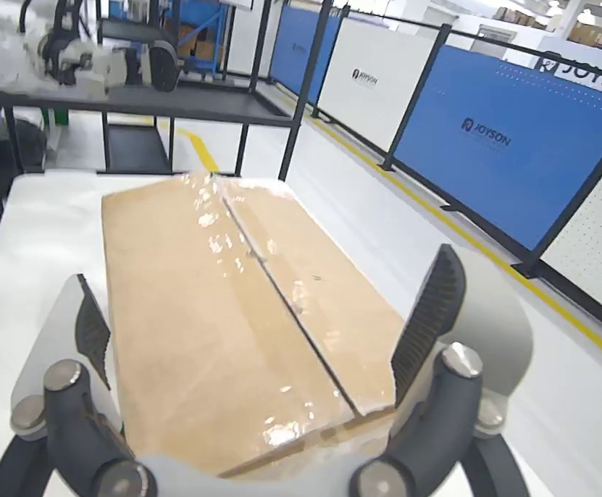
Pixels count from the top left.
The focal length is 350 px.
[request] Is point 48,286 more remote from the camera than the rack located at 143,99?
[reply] No.
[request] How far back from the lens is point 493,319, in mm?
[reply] Approx. 83 millimeters.
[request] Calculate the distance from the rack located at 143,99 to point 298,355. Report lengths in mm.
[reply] Approx. 746 millimeters.
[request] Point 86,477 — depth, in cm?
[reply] Approx. 6.0 centimeters.
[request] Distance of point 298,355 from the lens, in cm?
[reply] Approx. 22.6 centimeters.
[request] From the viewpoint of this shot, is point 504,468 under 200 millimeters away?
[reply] Yes.
